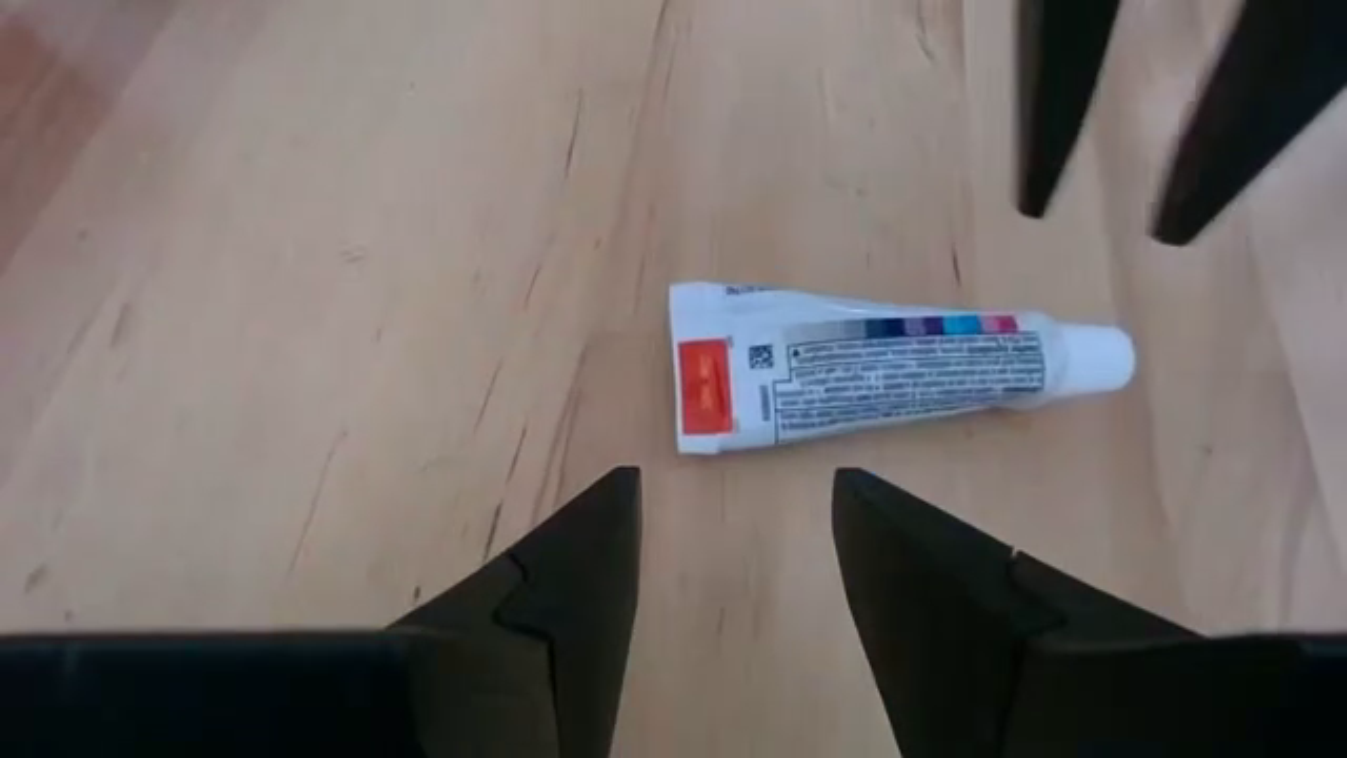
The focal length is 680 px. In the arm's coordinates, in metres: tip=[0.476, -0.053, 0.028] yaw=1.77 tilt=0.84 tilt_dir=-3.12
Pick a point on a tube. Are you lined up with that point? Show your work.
Tube: at (895, 380)
Where the gripper would land if lowered vertically: (704, 547)
Offset right in the picture ≈ 0.035 m
Offset up in the picture ≈ 0.031 m
Picture right, in the arm's axes = (cos(yaw), sin(yaw)) = (cos(1.77), sin(1.77)) = (-0.198, 0.980)
Picture up, in the arm's axes = (-sin(yaw), cos(yaw)) = (-0.980, -0.198)
Move = offset right · picture right + offset up · picture up = 0.035 · (-0.198, 0.980) + 0.031 · (-0.980, -0.198) = (-0.037, 0.028) m
New position = tip + move = (0.476, -0.053) + (-0.037, 0.028) = (0.439, -0.025) m
Distance to move = √((-0.037)² + 0.028²) = 0.046 m
Lined up (within 0.02 m)? 0.046 ≥ 0.02, so no
